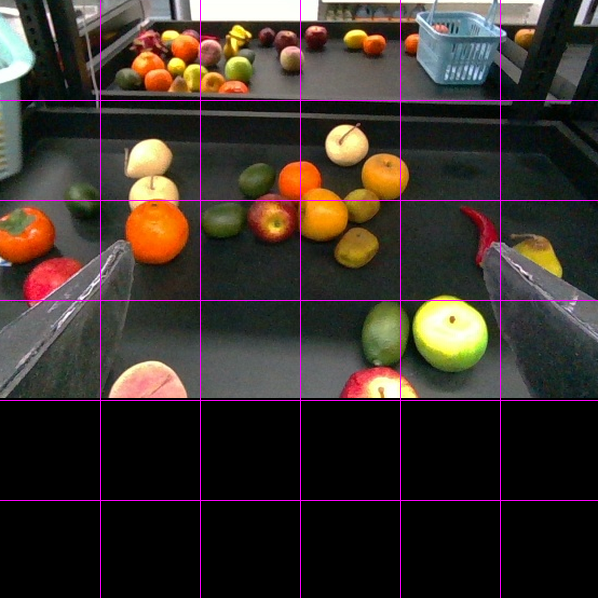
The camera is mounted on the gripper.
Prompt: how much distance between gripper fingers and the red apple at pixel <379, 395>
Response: Approx. 40.4 centimetres

